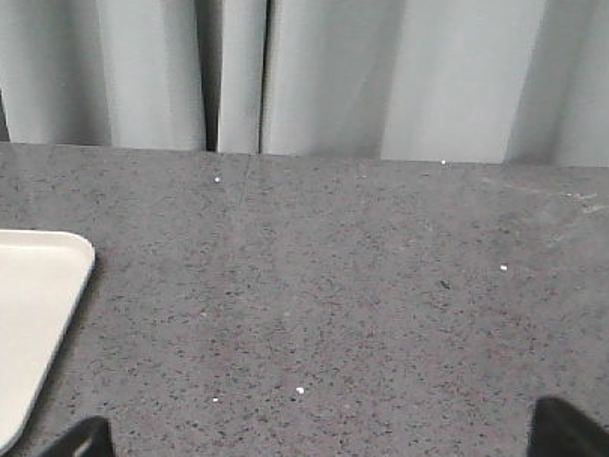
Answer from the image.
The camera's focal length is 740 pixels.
Measured from the camera, point (585,329) is 51.9 cm away.
As the crow flies, point (66,320) to point (495,125) is 42.5 cm.
Point (137,316) and point (286,211) are 17.2 cm apart.
In camera coordinates, point (137,316) has a depth of 51.9 cm.
For point (66,320) versus point (286,211), the deeper object is point (286,211).
